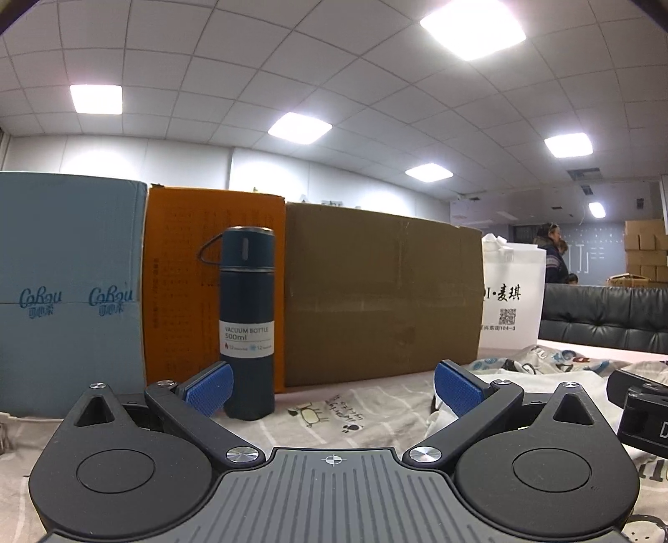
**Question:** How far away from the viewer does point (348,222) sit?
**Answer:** Depth: 0.477 meters.

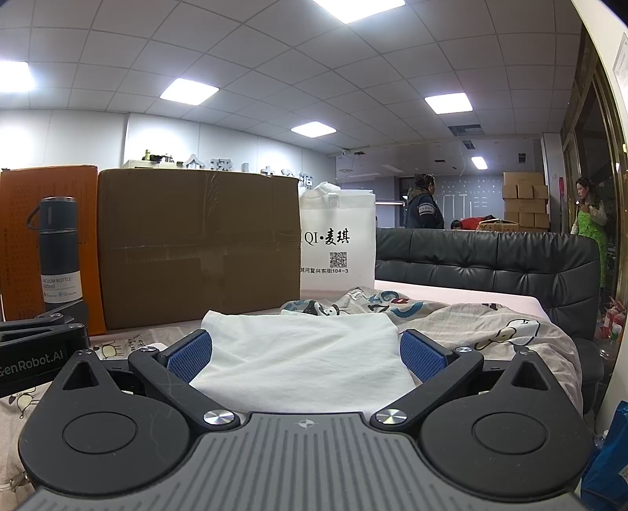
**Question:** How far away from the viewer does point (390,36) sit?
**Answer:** Depth: 1.903 meters.

